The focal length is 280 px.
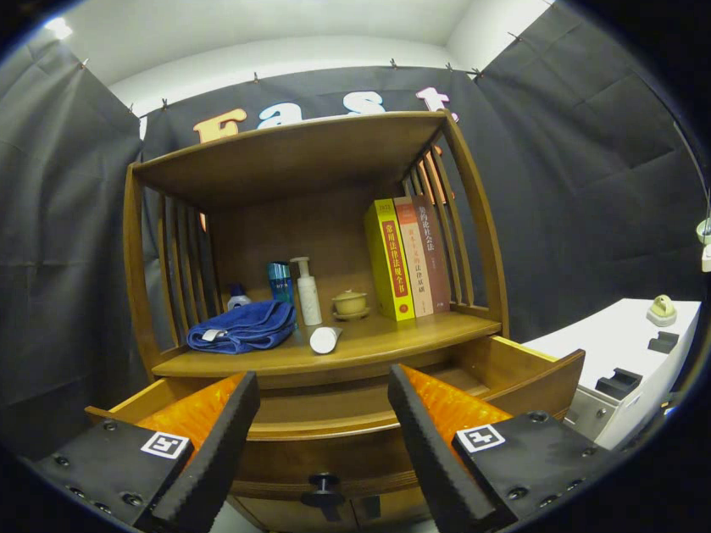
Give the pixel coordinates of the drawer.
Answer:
[526,373]

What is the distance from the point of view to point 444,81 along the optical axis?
3.982 feet

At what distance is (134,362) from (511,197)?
1853 mm

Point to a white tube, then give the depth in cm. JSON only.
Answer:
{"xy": [324, 339], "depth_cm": 39.0}

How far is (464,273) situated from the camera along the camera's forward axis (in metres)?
0.519

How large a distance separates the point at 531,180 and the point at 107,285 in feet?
6.525

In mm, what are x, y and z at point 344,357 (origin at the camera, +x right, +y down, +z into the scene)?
(-12, 140, 356)

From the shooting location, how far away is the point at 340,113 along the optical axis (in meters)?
1.104

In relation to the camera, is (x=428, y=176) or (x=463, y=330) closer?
(x=463, y=330)

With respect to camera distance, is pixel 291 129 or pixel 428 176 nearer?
pixel 291 129

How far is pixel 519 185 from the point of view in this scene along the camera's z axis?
1.135m

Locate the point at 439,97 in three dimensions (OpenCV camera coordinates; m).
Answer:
(0.489, -1.034, 1.187)

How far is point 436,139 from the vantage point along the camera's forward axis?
458 millimetres

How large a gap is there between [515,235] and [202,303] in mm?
1242

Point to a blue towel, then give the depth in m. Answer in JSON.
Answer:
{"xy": [242, 326], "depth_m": 0.455}

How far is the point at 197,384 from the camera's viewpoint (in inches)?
13.88

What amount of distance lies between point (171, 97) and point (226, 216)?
49.51 inches

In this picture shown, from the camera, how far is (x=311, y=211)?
693mm

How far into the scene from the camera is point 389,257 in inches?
21.96

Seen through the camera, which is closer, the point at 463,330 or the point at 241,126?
the point at 463,330
